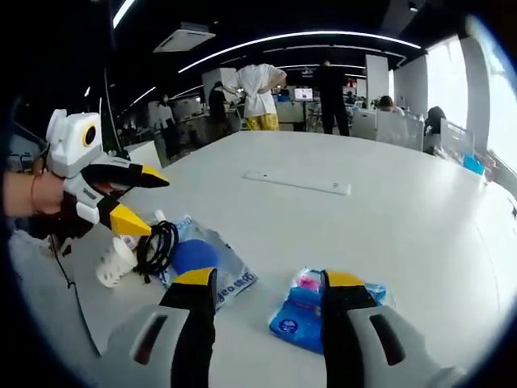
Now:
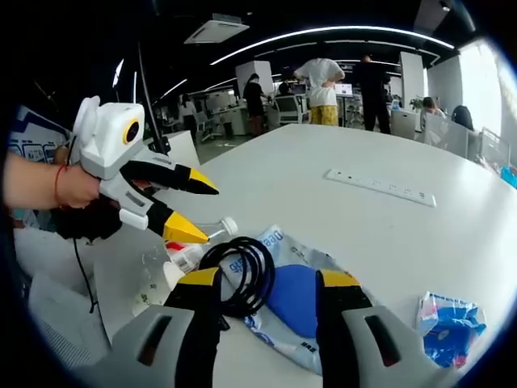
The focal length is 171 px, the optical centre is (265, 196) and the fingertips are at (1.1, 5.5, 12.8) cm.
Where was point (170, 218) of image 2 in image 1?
[115, 209]
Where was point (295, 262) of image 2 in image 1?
[195, 237]
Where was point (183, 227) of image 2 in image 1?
[127, 217]
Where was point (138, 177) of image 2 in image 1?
[99, 180]
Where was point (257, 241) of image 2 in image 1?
[172, 223]
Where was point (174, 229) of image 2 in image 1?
[118, 217]
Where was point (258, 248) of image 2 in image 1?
[171, 228]
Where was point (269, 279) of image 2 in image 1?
[173, 247]
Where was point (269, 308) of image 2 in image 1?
[173, 267]
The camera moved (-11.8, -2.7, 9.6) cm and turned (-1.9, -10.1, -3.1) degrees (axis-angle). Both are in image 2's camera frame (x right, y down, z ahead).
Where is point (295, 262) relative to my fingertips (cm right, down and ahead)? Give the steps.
Same point in image 1: (195, 237)
Lens distortion: too large to triangulate
Depth by eye ~ 21.4 cm
Right of the camera ~ 3.9 cm
Down from the camera ~ 8.8 cm
From the fingertips = (right, down, depth) - fingertips = (3.9, 8.8, 21.4) - (1.1, 5.5, 12.8) = (2.8, 3.3, 8.6) cm
Between the fingers? no
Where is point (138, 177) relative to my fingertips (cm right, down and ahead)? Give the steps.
Same point in image 1: (99, 180)
Lens distortion: too large to triangulate
Depth by eye ~ 16.6 cm
Right of the camera ~ -15.6 cm
Down from the camera ~ -2.4 cm
From the fingertips = (right, down, depth) - fingertips = (-15.6, -2.4, 16.6) - (1.1, 5.5, 12.8) = (-16.7, -7.9, 3.8) cm
Between the fingers? no
